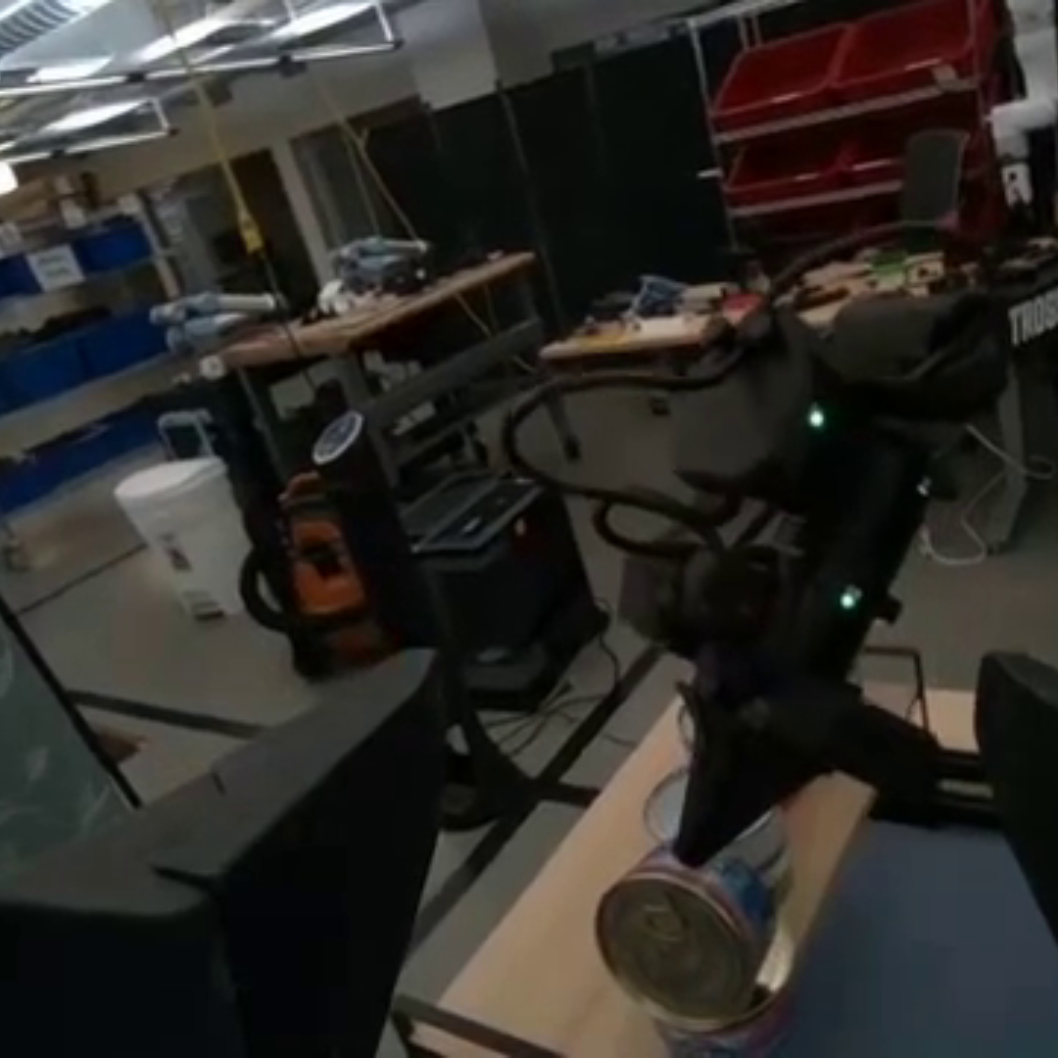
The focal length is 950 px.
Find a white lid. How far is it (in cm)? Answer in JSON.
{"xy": [168, 480], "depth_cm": 354.8}
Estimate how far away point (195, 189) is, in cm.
550.0
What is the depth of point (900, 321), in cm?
42.0
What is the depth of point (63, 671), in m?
3.717
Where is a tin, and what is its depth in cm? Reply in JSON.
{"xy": [683, 915], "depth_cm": 47.6}
